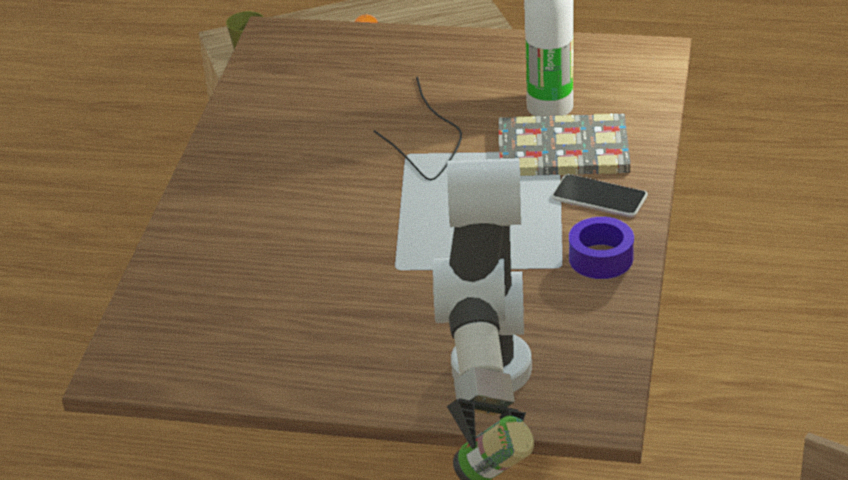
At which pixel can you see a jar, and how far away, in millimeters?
[494,450], 2453 millimeters

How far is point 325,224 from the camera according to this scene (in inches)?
122.91

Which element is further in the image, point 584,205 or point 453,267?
point 584,205

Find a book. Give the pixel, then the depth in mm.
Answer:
[566,144], 3240 mm

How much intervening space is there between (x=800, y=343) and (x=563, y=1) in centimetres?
125.2

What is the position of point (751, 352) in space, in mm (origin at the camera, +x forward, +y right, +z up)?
(4050, 751, -258)

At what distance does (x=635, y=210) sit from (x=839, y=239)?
142.5 centimetres

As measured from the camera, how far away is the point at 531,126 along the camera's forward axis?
129.57 inches

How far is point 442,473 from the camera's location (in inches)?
149.62

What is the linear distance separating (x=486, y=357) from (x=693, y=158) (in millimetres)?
2237

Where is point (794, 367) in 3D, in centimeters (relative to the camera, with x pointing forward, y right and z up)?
(400.3, 83.9, -28.9)

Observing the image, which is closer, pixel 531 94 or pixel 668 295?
pixel 531 94

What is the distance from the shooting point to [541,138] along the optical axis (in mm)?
3259

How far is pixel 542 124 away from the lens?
3294 millimetres

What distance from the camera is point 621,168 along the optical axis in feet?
10.457

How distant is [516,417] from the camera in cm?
256.4

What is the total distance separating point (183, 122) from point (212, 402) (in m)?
2.245

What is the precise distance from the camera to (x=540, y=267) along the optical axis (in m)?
2.994
